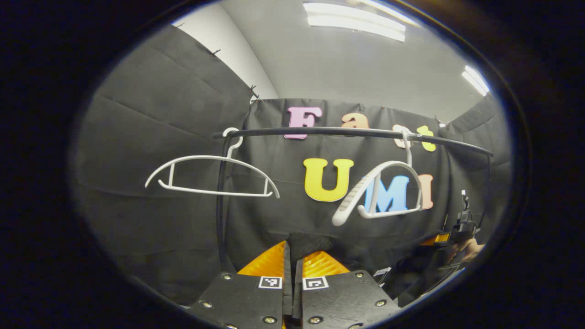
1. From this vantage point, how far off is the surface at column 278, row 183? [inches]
Approximately 37.5 in.
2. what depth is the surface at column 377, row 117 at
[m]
Approximately 0.970 m.
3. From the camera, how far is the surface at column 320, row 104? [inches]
Approximately 45.0 in.
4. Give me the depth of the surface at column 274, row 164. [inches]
Approximately 40.0 in.
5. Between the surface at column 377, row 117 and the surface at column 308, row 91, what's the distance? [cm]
Approximately 194.5 cm.
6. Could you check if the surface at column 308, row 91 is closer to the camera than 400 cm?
Yes.
